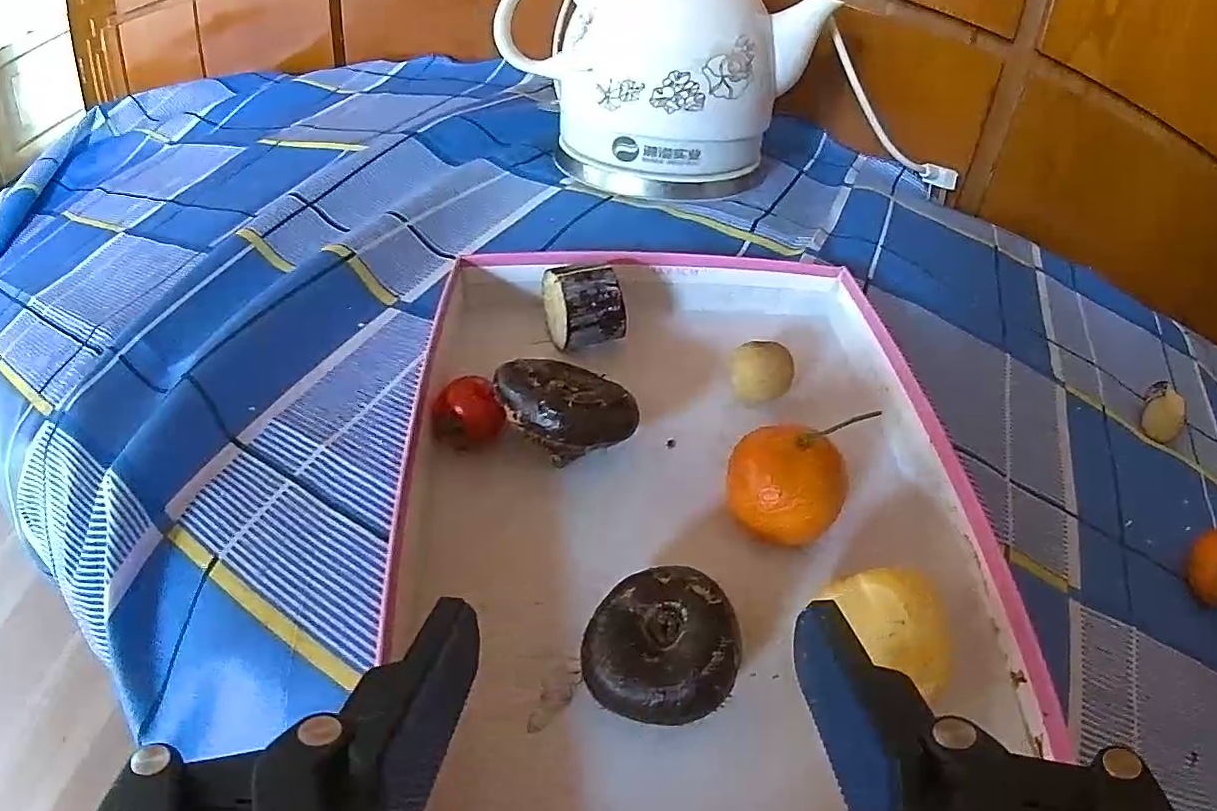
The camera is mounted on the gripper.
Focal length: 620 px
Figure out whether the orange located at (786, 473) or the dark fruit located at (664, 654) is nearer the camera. dark fruit
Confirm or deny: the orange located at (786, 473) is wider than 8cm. No.
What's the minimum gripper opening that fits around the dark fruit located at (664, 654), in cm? 4.2
